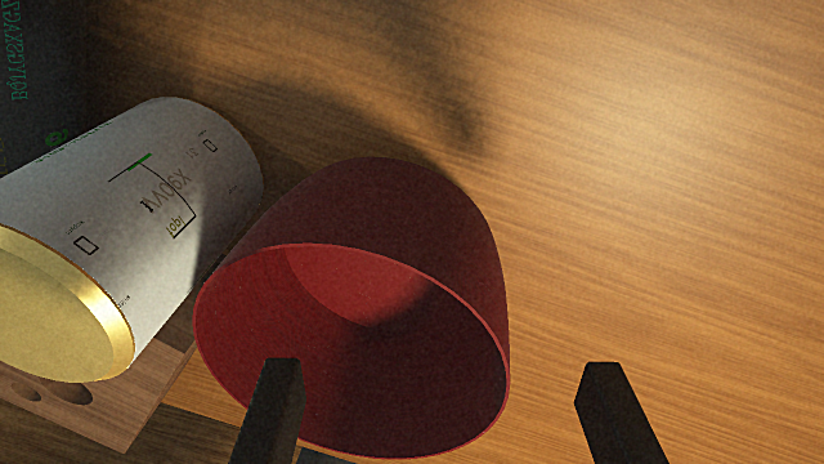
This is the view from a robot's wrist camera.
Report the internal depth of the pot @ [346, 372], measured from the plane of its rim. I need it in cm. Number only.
7.6
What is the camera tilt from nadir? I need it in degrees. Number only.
37
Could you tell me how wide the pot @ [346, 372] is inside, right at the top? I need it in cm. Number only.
12.9
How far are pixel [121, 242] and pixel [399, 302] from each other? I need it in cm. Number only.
15.2
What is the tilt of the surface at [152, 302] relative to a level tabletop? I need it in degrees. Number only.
90
